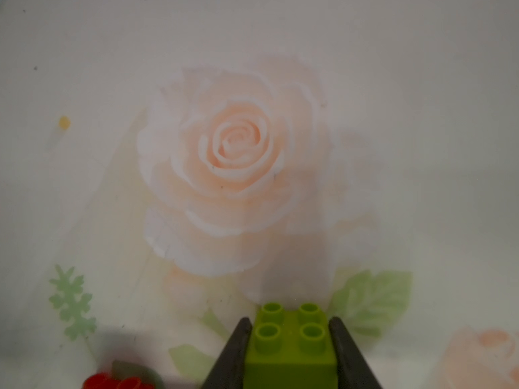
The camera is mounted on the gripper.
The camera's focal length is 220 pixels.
Distance of the lime-green square brick near (x=289, y=360) from the gripper fingertips?
Answer: About 1.8 cm
